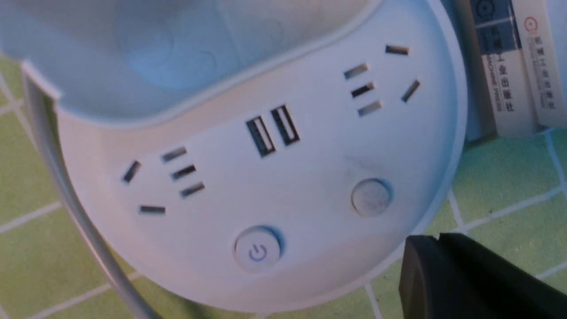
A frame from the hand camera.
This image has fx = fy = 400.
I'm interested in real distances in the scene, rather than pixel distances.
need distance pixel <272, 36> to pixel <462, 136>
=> About 75 mm
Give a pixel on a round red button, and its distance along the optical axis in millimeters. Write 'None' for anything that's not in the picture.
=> None
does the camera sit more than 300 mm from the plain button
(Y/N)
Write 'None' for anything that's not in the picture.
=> N
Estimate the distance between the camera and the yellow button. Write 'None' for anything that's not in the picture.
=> None
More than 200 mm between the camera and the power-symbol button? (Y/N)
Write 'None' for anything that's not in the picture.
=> N
